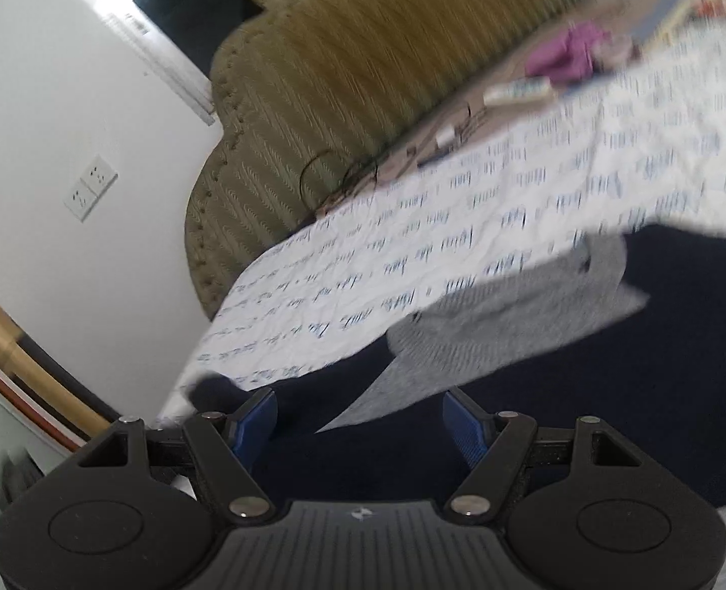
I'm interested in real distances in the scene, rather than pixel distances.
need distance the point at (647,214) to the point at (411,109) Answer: 90.5 cm
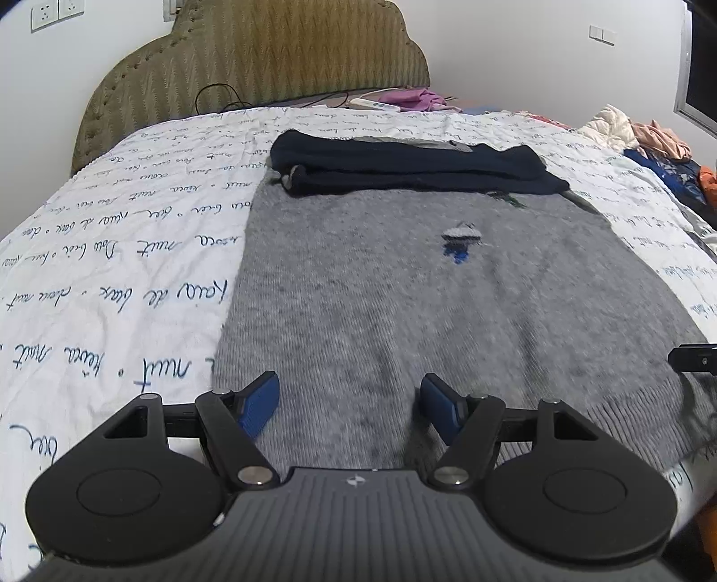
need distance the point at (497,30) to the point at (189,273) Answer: 232.4 cm
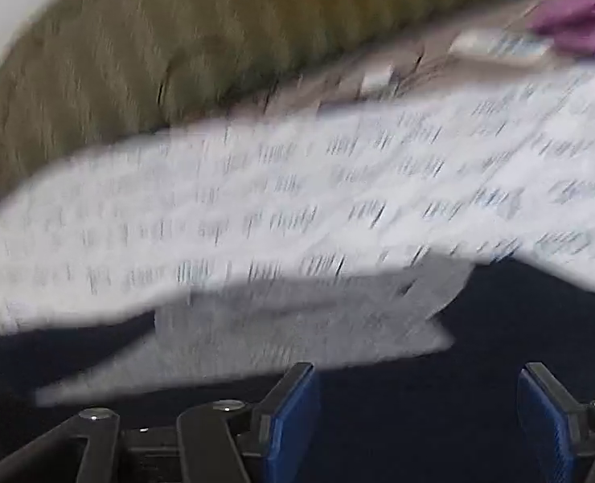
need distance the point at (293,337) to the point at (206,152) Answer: 40.0 cm
